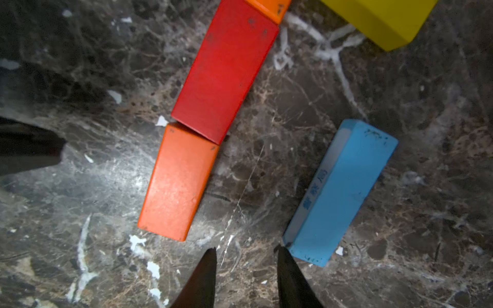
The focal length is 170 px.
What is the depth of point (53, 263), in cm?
12.1
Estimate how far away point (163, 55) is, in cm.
9.4
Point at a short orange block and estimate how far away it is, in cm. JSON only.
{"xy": [187, 154], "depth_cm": 9.3}
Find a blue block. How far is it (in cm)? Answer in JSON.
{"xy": [362, 148], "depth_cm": 9.7}
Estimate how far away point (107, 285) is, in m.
0.13
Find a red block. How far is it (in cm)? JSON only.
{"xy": [242, 32], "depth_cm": 8.1}
